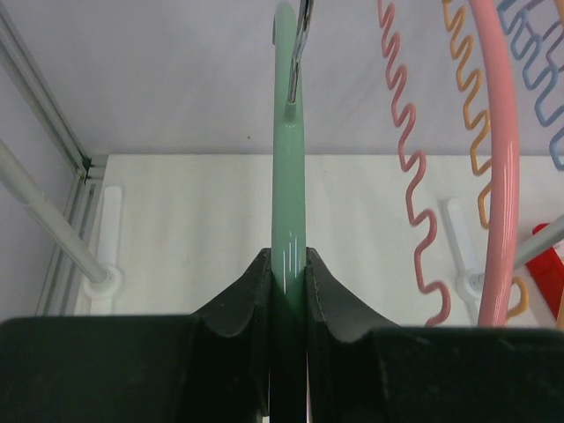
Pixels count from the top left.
Depth estimate for the spot at (99, 89), please.
(A) 27 cm (B) 58 cm
B

which is nearer, the spot at (5, 132) or the spot at (214, 146)
(A) the spot at (214, 146) (B) the spot at (5, 132)
B

Tell me which of the spot at (257, 218) and the spot at (18, 328) sits nearer to the lens.
(A) the spot at (257, 218) (B) the spot at (18, 328)
B

Would you say the spot at (308, 137) lies more than 43 cm from where the camera is?
(A) No (B) Yes
B

the depth at the spot at (143, 158)?
(A) 37 cm (B) 132 cm (C) 249 cm (D) 70 cm
D

How far is the spot at (99, 89) located from the spot at (18, 328)?
(A) 33 cm (B) 127 cm (C) 65 cm (D) 17 cm
C

